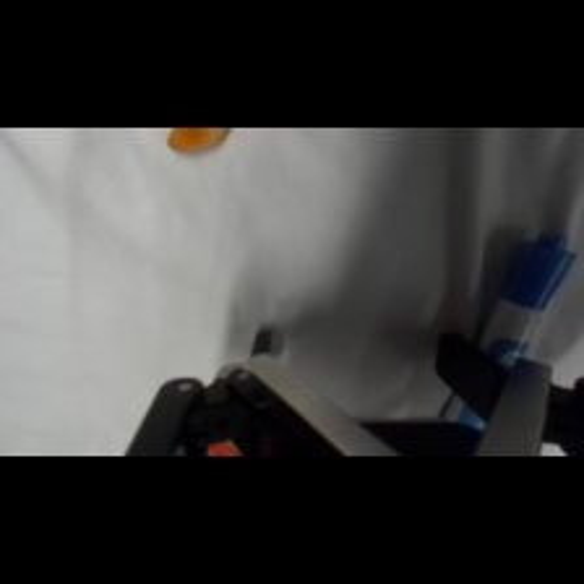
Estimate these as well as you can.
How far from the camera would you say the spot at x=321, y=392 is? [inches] Around 6.5 inches.
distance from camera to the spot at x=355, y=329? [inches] That's 6.0 inches.
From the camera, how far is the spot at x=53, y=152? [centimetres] 14.5 centimetres, roughly.
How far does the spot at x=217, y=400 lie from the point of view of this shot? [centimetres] 10.2 centimetres, roughly.
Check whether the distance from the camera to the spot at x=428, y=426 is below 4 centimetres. no
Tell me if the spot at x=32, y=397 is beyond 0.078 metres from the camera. yes
